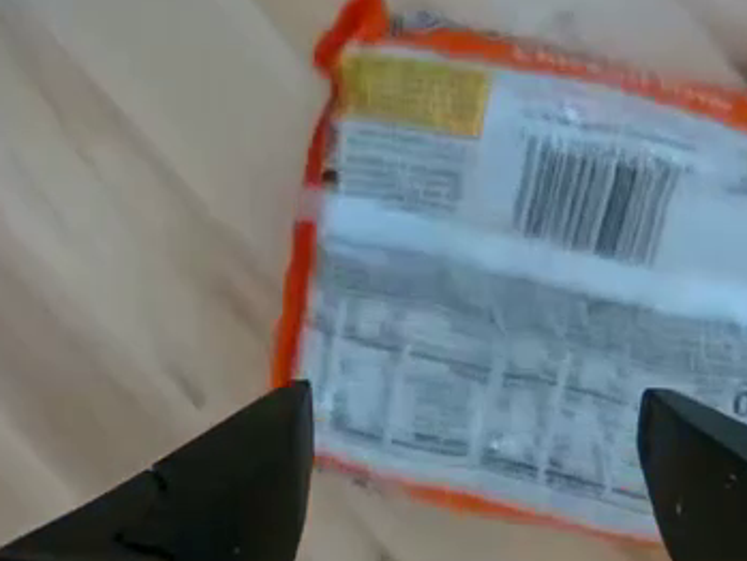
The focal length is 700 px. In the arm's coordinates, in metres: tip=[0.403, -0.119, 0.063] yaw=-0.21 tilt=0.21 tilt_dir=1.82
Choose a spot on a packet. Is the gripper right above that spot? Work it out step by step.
Packet: pixel (600, 260)
Where the gripper would land: (484, 346)
Offset right in the image ~ 0.023 m
Offset up in the image ~ 0.020 m
Image right, in the arm's axes = (cos(yaw), sin(yaw)) = (cos(-0.21), sin(-0.21)) = (0.978, -0.208)
Image up, in the arm's axes = (-sin(yaw), cos(yaw)) = (0.208, 0.978)
Move = offset right * image right + offset up * image up = 0.023 * (0.978, -0.208) + 0.020 * (0.208, 0.978) = (0.027, 0.015) m
Target = tip + move = (0.403, -0.119) + (0.027, 0.015) = (0.430, -0.104) m
Distance to move = sqrt(0.027**2 + 0.015**2) = 0.031 m
Lined up (within 0.02 m)? 0.031 >= 0.02, so no
